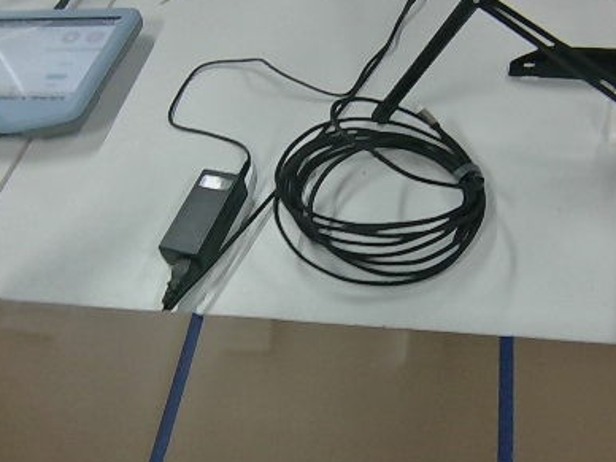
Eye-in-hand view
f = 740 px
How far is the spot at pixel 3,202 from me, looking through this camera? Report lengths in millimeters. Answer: Roughly 820 millimeters
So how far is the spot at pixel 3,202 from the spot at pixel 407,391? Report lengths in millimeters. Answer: Roughly 522 millimeters
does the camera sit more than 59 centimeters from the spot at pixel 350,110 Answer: Yep
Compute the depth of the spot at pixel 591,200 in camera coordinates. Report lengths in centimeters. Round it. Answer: Roughly 69 centimeters
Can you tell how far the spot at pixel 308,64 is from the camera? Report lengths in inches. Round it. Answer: Roughly 35 inches
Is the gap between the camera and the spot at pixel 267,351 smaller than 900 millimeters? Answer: Yep
